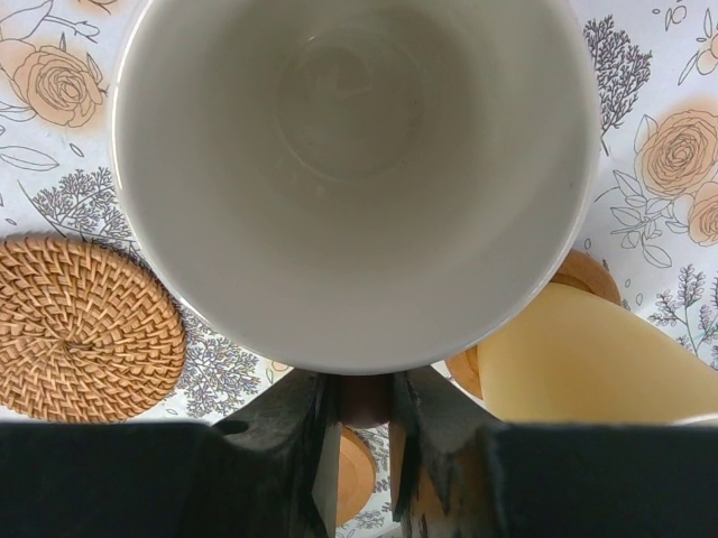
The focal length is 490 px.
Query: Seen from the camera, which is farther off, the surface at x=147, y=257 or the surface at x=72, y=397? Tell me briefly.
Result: the surface at x=72, y=397
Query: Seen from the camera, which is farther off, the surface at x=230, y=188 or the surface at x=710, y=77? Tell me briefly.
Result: the surface at x=710, y=77
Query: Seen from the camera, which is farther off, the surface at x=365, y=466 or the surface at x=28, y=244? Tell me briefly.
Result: the surface at x=365, y=466
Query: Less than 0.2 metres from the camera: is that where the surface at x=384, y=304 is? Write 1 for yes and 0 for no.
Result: 1
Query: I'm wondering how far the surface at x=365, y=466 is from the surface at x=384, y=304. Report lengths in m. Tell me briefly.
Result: Best guess: 0.186 metres.
